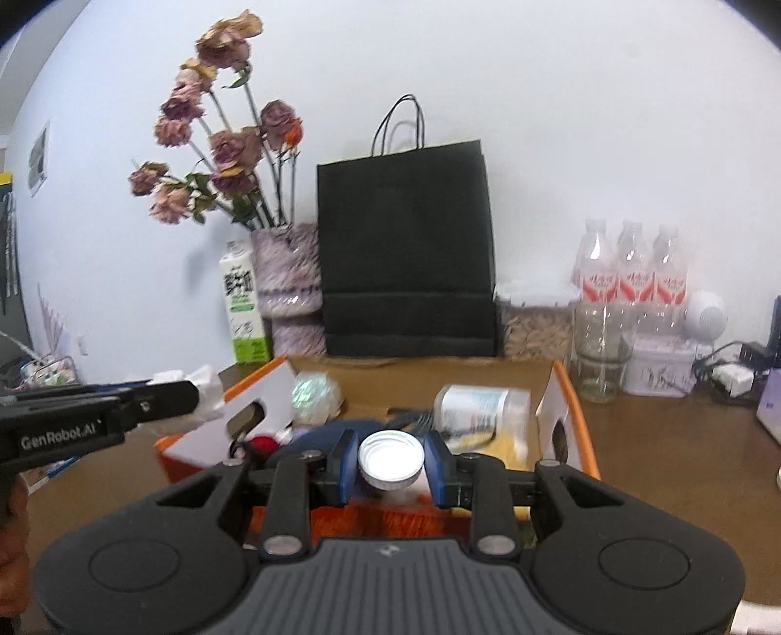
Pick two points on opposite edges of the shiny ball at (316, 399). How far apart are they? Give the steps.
Physical size ≈ 6.0 cm
Edges: (291, 400), (343, 399)
Apparent size = √((343 - 291)² + (400 - 399)²) = 52 px
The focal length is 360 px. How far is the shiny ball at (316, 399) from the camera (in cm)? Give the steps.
Distance from the camera = focal length × physical size / apparent size = 360 × 6.0 / 52 = 41.5 cm
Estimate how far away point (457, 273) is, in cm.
46.7
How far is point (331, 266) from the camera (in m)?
0.53
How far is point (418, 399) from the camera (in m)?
0.42
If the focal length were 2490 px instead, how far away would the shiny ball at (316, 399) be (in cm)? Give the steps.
Distance from the camera = focal length × physical size / apparent size = 2490 × 6.0 / 52 = 287.3 cm
